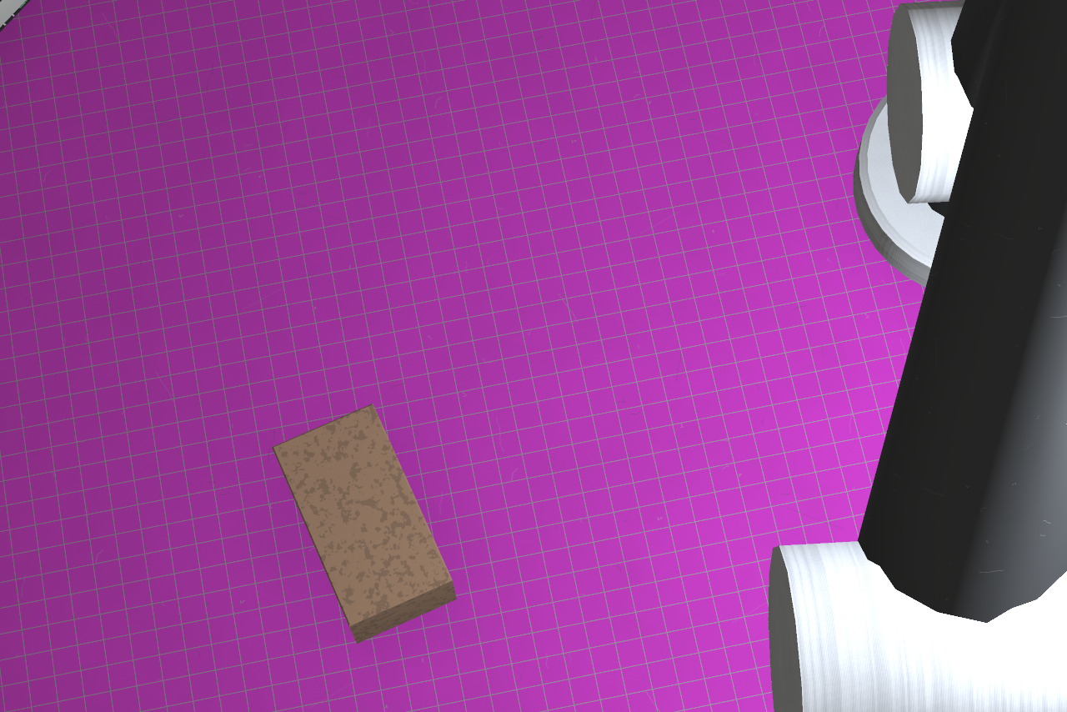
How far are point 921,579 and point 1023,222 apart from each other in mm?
130

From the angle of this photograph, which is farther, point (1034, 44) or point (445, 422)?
point (445, 422)

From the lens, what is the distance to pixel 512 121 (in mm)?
1216

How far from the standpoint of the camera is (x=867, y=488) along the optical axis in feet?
3.749

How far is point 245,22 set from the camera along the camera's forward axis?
1240 millimetres

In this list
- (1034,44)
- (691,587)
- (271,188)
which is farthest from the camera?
(271,188)

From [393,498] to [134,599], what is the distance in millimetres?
151

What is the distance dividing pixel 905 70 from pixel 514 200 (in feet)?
0.782

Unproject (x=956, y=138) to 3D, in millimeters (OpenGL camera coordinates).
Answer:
(205, 105, -1045)

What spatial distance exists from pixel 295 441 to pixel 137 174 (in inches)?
7.97

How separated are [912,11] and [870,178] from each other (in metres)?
0.126

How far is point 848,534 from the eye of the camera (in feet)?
3.722

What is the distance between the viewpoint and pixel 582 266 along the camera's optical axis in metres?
1.187

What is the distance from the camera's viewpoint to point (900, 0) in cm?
123.8

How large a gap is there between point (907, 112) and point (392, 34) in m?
0.316

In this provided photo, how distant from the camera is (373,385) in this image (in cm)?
116.6

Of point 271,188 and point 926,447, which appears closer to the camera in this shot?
point 926,447

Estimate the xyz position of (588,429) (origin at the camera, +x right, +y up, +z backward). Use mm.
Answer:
(29, -40, -1156)

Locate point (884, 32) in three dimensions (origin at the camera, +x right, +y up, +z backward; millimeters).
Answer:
(200, 185, -1231)

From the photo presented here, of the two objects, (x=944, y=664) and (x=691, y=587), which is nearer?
(x=944, y=664)

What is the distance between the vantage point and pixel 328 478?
3.618 ft

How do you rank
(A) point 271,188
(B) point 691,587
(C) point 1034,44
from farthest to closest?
(A) point 271,188 > (B) point 691,587 > (C) point 1034,44

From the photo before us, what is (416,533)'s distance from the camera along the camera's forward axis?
1093mm
